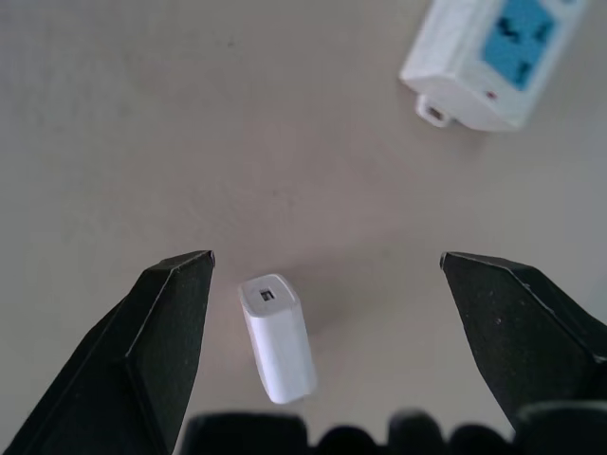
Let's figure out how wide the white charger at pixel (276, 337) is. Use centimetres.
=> 2.5 centimeters
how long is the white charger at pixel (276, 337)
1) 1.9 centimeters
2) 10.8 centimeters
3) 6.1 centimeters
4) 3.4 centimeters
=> 3
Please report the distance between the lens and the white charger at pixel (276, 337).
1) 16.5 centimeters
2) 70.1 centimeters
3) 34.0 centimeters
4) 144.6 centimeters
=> 1
